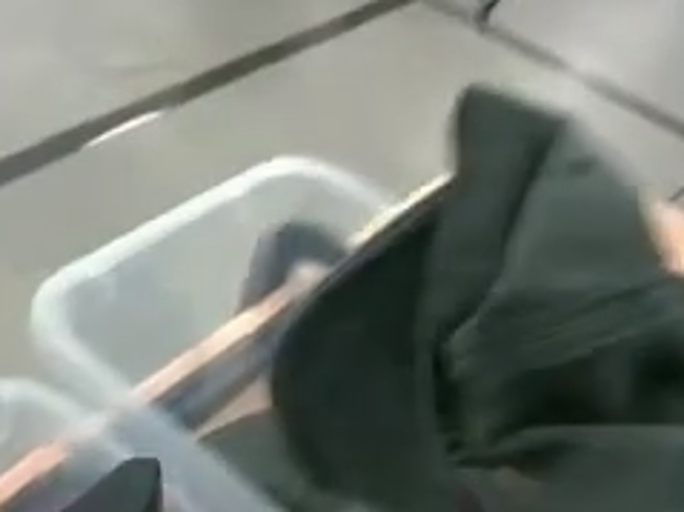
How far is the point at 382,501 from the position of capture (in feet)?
1.271

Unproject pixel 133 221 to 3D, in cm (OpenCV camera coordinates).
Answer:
(-44.7, -7.2, 195.0)

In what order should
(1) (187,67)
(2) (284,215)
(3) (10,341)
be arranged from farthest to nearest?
(1) (187,67) → (3) (10,341) → (2) (284,215)

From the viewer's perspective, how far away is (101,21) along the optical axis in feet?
8.436

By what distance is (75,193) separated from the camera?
197.9 cm

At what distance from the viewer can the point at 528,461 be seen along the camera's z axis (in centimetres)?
34.6

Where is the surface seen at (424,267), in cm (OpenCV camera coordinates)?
(3.2, 0.5, 38.2)

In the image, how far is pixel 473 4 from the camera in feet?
10.622

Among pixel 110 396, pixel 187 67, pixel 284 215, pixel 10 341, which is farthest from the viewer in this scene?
pixel 187 67

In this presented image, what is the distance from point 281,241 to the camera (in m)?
0.464

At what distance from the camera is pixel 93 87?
2309 mm

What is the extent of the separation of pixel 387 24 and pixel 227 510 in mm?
2826

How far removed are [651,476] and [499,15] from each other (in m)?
3.031

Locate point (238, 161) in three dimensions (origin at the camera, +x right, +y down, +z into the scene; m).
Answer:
(-0.250, -0.221, 2.218)

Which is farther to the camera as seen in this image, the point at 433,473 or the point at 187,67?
the point at 187,67

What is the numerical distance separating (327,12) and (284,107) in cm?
61.9

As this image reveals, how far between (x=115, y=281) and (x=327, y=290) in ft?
0.294

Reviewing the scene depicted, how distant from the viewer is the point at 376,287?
39.6 centimetres

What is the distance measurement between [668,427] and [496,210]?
0.327ft

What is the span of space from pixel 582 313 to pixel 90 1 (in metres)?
2.569

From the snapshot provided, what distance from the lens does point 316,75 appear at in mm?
2632

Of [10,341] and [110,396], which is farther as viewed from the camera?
[10,341]
